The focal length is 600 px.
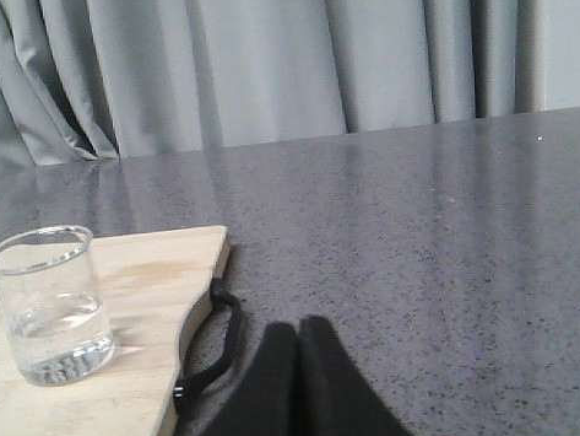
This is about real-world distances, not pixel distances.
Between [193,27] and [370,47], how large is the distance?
0.222m

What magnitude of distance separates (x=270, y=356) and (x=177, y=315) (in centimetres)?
23.8

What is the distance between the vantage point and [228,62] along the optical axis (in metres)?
0.740

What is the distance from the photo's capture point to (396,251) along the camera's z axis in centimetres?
40.8

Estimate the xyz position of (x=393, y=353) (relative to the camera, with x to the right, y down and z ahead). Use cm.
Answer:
(5.1, 6.6, 29.6)

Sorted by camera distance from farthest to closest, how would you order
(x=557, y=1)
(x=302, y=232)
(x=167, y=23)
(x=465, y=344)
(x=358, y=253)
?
(x=167, y=23), (x=557, y=1), (x=302, y=232), (x=358, y=253), (x=465, y=344)

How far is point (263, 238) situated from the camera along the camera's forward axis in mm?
459

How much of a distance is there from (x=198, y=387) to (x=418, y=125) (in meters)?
0.538

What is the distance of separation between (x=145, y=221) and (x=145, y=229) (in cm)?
2.2

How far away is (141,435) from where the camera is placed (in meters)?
0.237

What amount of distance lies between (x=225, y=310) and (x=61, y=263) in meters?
0.114

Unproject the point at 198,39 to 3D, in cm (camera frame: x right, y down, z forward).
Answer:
(-11.5, -22.3, 75.1)

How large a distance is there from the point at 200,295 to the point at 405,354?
0.121m

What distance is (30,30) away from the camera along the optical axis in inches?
27.52

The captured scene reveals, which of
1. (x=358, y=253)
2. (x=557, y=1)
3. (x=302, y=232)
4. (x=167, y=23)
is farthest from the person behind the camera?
(x=167, y=23)

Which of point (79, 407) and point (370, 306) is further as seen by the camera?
point (370, 306)

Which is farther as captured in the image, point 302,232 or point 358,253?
point 302,232

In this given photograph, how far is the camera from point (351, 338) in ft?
1.032

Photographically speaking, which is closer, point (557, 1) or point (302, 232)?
point (302, 232)

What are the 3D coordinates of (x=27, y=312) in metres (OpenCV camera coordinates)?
(-0.115, 0.041, 0.271)

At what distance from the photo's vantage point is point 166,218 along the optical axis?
0.534m

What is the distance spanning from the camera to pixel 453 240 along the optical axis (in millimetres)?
413

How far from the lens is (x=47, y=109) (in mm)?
741
